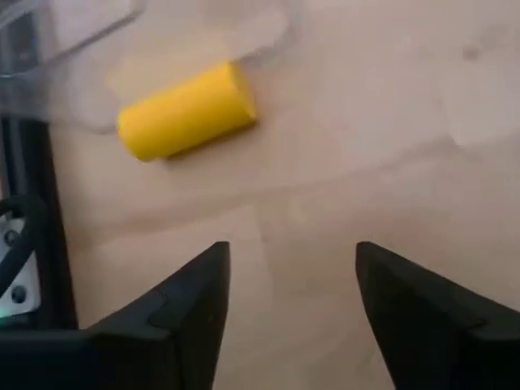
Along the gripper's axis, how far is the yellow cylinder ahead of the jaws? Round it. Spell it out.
six centimetres

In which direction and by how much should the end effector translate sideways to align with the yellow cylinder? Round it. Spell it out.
four centimetres to the left

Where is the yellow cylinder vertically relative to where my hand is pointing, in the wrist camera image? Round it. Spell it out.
four centimetres up

